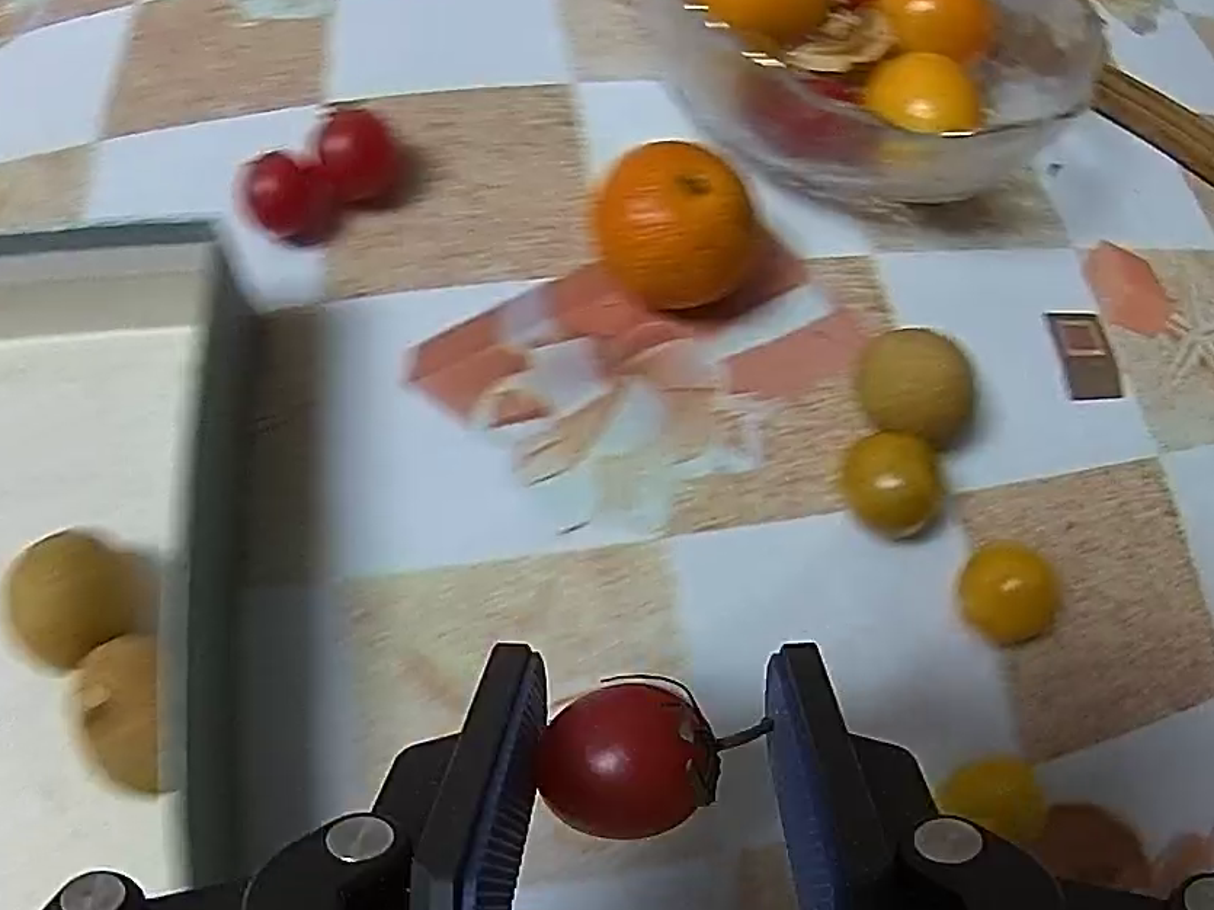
- If sunlight bounced off a mirror at the red tomato @ <621, 758> and landed on the tan fruit @ <918, 384>, which way in the frame would the reflected light travel, right or left?
= right
- Treating the image as a 2D array with row 0 at the bottom, is the tan fruit @ <918, 384> in a lower-numbered row than the red tomato @ <621, 758>?
= no
- If a push sent the tan fruit @ <918, 384> sliding toward the red tomato @ <621, 758>, which direction would it head from the camera's viewpoint, right or left?
= left
- If both were the same real size, which would look smaller in the photo: the tan fruit @ <918, 384> or the red tomato @ <621, 758>?
= the tan fruit
